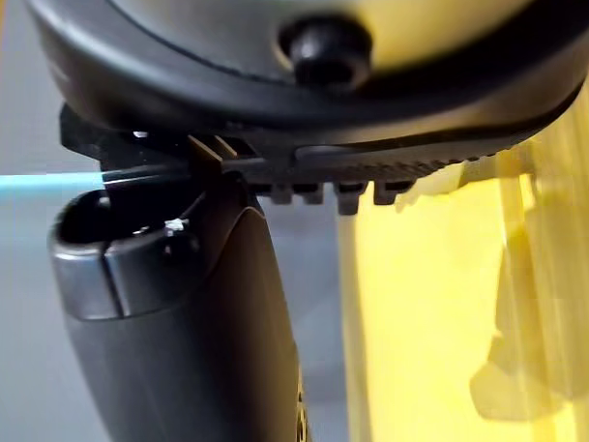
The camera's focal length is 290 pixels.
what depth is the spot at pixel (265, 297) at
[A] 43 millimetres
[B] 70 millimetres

B

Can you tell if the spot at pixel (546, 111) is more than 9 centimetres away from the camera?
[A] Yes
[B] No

B

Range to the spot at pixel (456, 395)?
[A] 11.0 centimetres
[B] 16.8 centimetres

A

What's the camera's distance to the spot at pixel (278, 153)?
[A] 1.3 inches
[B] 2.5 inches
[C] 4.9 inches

B

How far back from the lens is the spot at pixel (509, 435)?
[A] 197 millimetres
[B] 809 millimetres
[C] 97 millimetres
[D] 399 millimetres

C

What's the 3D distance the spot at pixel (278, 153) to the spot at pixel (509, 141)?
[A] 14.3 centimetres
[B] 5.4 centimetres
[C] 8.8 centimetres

B

